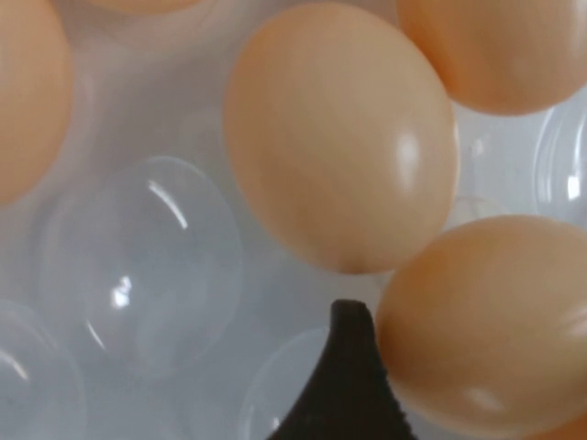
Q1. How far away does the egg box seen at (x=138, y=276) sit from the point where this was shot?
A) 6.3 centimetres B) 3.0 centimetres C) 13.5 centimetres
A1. C

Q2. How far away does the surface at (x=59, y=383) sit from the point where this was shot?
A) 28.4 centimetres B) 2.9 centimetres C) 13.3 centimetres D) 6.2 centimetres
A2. C

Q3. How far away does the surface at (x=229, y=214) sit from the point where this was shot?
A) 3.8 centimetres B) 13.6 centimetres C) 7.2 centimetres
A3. B

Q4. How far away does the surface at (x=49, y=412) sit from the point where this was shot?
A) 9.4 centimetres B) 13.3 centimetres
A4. B

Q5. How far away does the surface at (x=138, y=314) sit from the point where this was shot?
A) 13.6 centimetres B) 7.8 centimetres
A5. A

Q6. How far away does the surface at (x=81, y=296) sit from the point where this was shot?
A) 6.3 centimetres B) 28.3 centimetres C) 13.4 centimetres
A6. C

